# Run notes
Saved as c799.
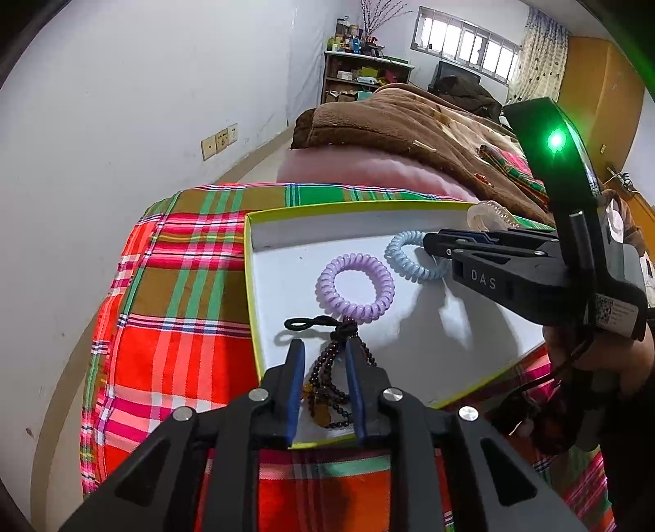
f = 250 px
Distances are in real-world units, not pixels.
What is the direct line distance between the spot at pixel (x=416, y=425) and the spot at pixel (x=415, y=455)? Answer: 1.2 cm
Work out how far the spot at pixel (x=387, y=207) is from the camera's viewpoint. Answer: 19.8 cm
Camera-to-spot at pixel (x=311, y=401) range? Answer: 12.2 cm
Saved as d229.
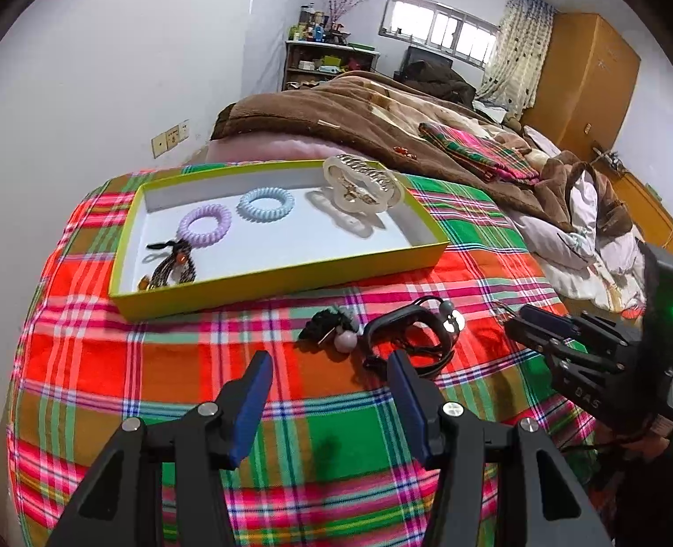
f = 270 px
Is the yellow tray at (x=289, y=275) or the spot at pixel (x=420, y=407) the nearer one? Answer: the spot at pixel (x=420, y=407)
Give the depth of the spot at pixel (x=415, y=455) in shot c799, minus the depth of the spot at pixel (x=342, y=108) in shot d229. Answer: -46.3 cm
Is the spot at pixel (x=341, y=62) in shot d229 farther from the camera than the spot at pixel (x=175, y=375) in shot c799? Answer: yes
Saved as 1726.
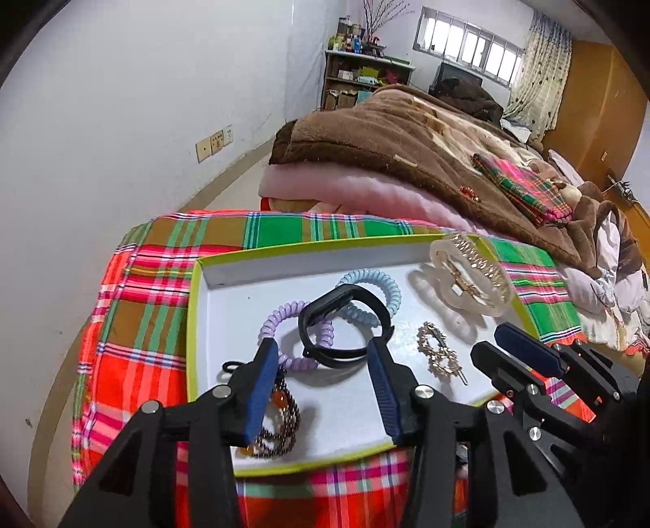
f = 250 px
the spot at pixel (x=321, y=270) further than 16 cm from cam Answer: yes
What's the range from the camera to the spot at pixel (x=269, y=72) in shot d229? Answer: 156.4 cm
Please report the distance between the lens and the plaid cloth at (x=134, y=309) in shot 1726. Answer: 17.1 cm
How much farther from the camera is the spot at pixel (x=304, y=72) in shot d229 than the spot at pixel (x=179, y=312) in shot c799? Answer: 166.1 cm
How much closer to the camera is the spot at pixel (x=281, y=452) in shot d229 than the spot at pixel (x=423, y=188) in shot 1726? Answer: 22.6 cm
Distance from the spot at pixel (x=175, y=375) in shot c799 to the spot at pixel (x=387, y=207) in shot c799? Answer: 19.6 cm
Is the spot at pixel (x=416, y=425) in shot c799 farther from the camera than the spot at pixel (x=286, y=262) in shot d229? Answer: no
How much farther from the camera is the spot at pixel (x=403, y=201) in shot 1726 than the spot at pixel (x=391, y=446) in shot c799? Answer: 29.1 cm
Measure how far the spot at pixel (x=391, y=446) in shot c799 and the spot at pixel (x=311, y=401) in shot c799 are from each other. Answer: 6.6 cm
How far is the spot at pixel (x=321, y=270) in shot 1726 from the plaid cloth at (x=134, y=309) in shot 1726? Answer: 17.0 cm
